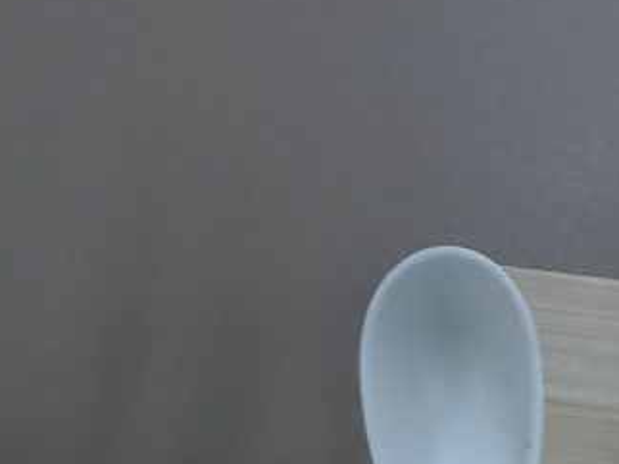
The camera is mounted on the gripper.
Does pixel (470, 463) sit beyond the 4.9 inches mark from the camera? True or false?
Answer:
True
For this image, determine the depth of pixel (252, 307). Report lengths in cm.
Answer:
Approx. 27.4 centimetres
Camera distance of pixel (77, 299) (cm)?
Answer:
Approx. 28.1 centimetres
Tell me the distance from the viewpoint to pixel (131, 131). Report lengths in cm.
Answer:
Approx. 31.3 centimetres
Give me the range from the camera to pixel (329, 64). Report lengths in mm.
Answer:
Approx. 320 millimetres
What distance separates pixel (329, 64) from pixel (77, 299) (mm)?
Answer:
Approx. 119 millimetres
